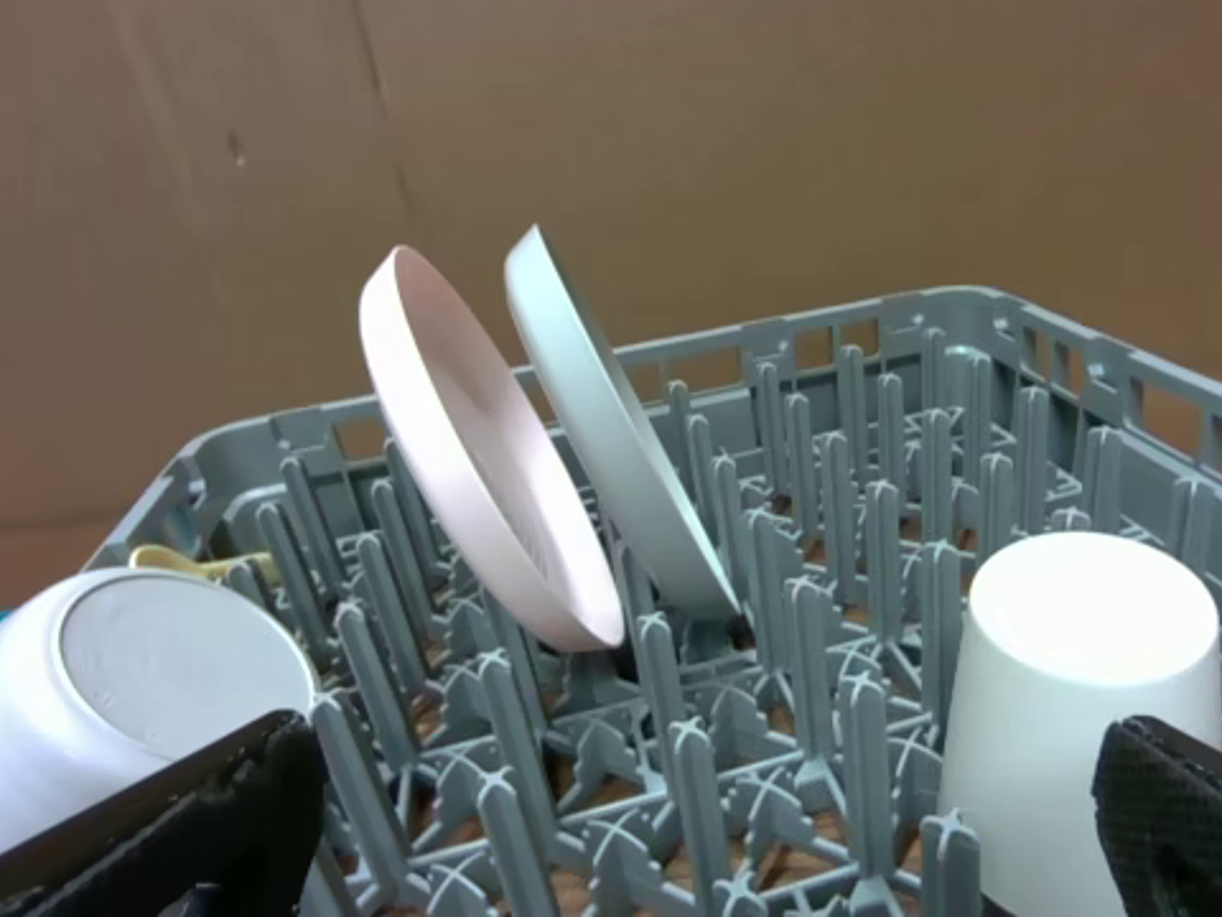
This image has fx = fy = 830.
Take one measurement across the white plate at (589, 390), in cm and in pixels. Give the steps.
Actual size ≈ 15.1 cm
Edges: (517, 245), (701, 614)
Apparent size = √((701 − 517)² + (614 − 245)²) = 412 px
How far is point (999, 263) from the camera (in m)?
0.604
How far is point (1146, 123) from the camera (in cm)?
57.1
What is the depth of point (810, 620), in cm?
28.1
